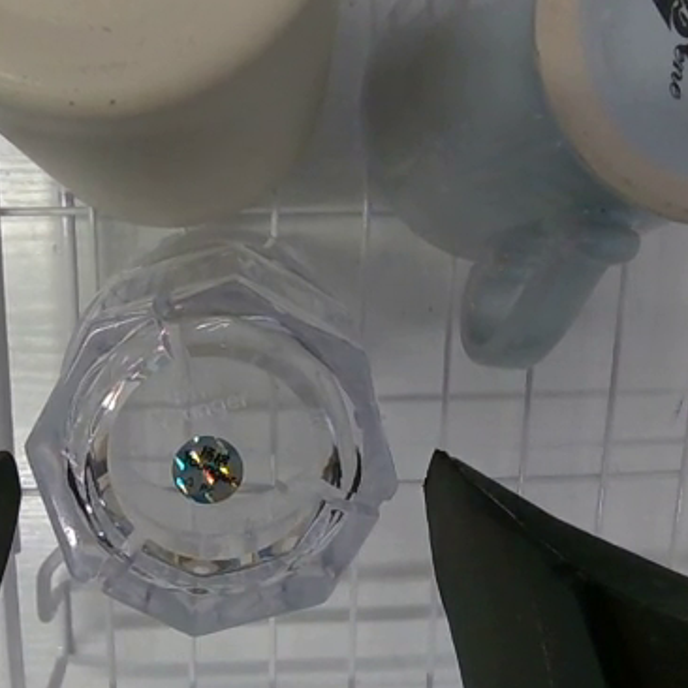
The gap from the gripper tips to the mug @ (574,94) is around 3.6 inches.
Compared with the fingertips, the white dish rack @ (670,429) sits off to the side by 6.5 inches to the right.
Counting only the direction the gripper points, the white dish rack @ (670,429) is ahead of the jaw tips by 3.3 inches.
